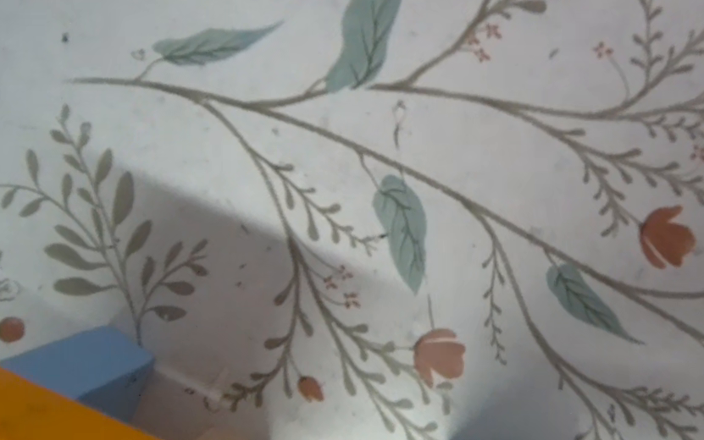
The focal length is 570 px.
Taking depth into account, the spot at pixel 496,324 and the spot at pixel 602,398 are 2.7 cm apart.
From the lens, the spot at pixel 56,332 is about 15.7 cm away.
The spot at pixel 496,324 appears at a camera distance of 11.6 cm.
Straight-line distance, the spot at pixel 689,193 to the spot at pixel 494,302: 4.5 cm.
The depth of the spot at pixel 602,398 is 10.9 cm.
Comparing how far the spot at pixel 442,323 and the spot at pixel 689,193 are from the camera, the farther is the spot at pixel 442,323.
The camera is separated from the spot at pixel 494,302 by 11.6 cm.
The scene depth at the spot at pixel 246,36 is 13.2 cm.
